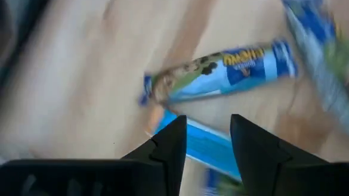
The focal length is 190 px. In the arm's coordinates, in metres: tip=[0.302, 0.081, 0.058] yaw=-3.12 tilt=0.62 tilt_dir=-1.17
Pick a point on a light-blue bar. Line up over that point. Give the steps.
Light-blue bar: at (206, 151)
Going straight down, the gripper lands at: (223, 127)
Error right in the image ~ -0.010 m
Error up in the image ~ -0.019 m
Image right, in the arm's axes = (cos(yaw), sin(yaw)) = (cos(-3.12), sin(-3.12)) = (-1.000, -0.022)
Image up, in the arm's axes = (-sin(yaw), cos(yaw)) = (0.022, -1.000)
Move = error right * image right + error up * image up = -0.010 * (-1.000, -0.022) + (-0.019) * (0.022, -1.000) = (0.010, 0.019) m
New position = tip + move = (0.302, 0.081) + (0.010, 0.019) = (0.312, 0.100) m
Distance to move = sqrt(0.010**2 + 0.019**2) = 0.021 m
Lined up before moving (within 0.02 m)? 0.021 >= 0.02, so no
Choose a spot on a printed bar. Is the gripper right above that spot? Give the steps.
Printed bar: at (220, 73)
Going straight down, the gripper lands at: (223, 127)
Error right in the image ~ 0.003 m
Error up in the image ~ 0.041 m
Image right, in the arm's axes = (cos(yaw), sin(yaw)) = (cos(-3.12), sin(-3.12)) = (-1.000, -0.022)
Image up, in the arm's axes = (-sin(yaw), cos(yaw)) = (0.022, -1.000)
Move = error right * image right + error up * image up = 0.003 * (-1.000, -0.022) + 0.041 * (0.022, -1.000) = (-0.002, -0.041) m
New position = tip + move = (0.302, 0.081) + (-0.002, -0.041) = (0.300, 0.040) m
Distance to move = sqrt((-0.002)**2 + (-0.041)**2) = 0.041 m
Lined up (within 0.02 m)? 0.041 >= 0.02, so no
